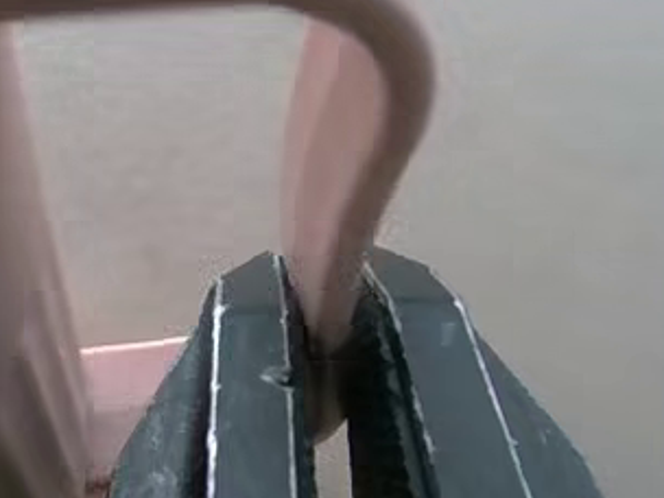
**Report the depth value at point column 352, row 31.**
Point column 352, row 31 sits about 0.060 m away.

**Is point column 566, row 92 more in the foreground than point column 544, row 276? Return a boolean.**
False

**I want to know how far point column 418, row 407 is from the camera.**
Somewhere near 0.068 m.

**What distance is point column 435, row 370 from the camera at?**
I'd estimate 0.071 m.

